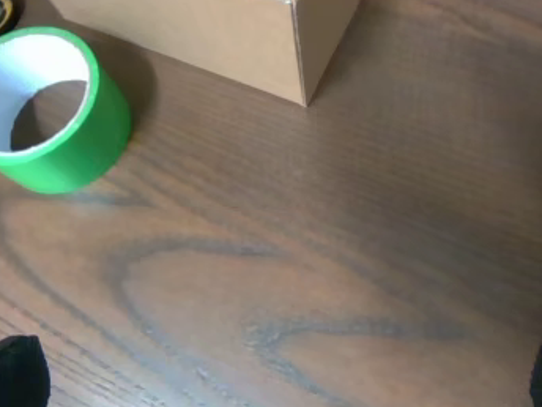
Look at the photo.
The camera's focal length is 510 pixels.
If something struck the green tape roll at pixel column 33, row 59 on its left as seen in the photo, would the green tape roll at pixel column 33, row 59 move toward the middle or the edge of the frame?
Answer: the middle
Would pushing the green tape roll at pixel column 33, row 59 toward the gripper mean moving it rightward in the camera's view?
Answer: yes
